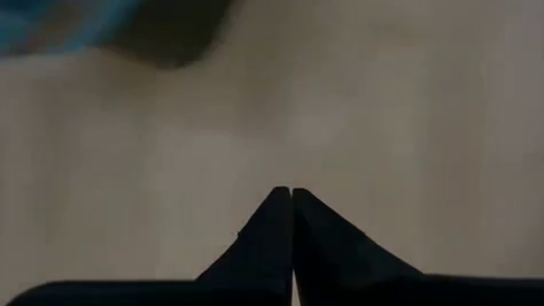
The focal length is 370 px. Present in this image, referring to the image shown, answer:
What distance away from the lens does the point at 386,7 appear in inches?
10.76

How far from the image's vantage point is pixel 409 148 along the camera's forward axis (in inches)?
10.60

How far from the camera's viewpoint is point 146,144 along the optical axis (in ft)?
0.94

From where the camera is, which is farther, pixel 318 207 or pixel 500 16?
pixel 500 16

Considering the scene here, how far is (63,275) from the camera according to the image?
28.8cm

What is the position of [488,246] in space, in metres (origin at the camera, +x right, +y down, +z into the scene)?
(0.147, 0.063, 0.263)

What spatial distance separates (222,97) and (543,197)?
23.3 cm

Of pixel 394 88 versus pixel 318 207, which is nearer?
pixel 318 207

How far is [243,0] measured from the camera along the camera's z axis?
28.3 cm

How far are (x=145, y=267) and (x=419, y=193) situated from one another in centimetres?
20.9

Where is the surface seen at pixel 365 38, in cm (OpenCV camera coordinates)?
(6.8, -8.4, 27.4)

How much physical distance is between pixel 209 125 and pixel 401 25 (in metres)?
0.16

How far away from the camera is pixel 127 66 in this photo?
0.949 feet

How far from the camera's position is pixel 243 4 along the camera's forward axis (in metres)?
0.28

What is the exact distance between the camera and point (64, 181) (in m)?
0.29

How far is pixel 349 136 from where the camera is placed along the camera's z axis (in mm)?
273

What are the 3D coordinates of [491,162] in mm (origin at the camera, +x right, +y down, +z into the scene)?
(150, 6, 264)

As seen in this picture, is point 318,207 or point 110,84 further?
point 110,84

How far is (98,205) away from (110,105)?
0.08m

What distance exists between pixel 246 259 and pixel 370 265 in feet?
0.07
